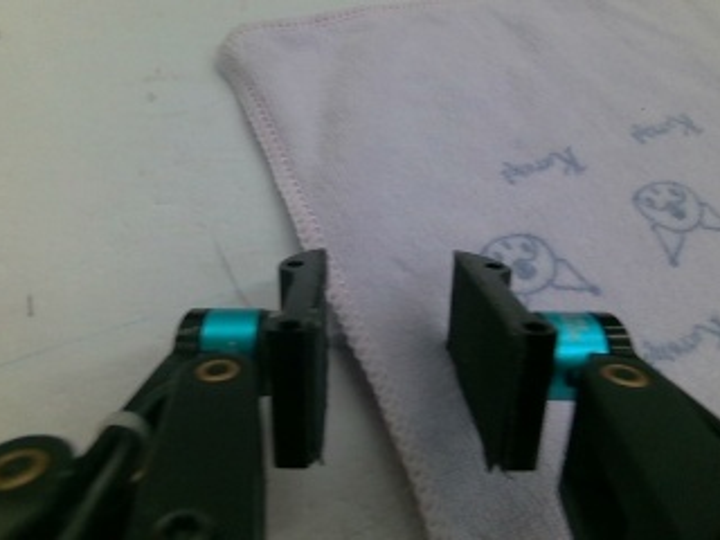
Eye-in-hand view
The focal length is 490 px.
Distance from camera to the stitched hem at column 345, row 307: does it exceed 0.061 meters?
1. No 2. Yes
2
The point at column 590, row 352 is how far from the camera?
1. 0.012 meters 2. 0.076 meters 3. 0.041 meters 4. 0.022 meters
2
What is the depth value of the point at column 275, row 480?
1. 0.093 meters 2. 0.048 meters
1
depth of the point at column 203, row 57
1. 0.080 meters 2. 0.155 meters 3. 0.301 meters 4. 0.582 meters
2
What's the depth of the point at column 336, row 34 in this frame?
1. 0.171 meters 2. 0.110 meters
1
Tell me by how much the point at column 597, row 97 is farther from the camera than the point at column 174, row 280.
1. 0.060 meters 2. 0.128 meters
1
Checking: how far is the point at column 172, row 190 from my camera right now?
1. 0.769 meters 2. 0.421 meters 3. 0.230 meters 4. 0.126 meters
4
